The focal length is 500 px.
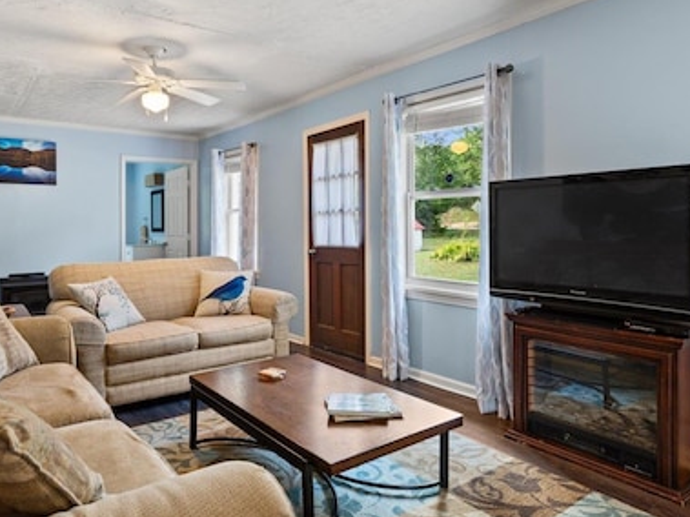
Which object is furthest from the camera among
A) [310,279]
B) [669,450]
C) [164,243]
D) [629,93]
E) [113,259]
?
[164,243]

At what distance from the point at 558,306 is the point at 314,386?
1382 millimetres

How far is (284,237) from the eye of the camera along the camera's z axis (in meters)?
5.20

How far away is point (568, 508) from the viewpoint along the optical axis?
2190 millimetres

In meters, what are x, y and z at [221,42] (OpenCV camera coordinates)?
(-0.87, -1.50, 3.35)

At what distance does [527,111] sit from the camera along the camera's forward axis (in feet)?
10.3

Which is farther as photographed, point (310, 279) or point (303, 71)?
point (310, 279)

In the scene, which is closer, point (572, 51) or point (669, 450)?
point (669, 450)

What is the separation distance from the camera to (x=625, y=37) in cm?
272

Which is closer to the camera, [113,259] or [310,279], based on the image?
[310,279]

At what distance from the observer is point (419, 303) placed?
152 inches

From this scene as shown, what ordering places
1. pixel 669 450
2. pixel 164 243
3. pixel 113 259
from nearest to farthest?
pixel 669 450 → pixel 113 259 → pixel 164 243

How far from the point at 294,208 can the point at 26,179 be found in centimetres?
308

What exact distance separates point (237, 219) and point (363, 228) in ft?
7.87

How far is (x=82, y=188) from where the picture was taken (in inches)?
224

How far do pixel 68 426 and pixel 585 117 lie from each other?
9.70 ft

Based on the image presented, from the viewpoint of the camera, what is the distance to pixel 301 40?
11.1ft

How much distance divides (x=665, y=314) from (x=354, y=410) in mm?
1463

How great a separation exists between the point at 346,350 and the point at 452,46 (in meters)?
2.60

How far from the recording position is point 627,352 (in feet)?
7.87

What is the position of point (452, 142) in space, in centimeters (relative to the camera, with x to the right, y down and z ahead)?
(77, -85, 368)

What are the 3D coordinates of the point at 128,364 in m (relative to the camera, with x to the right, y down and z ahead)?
(-1.37, 0.66, 3.06)

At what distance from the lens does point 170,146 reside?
21.0ft
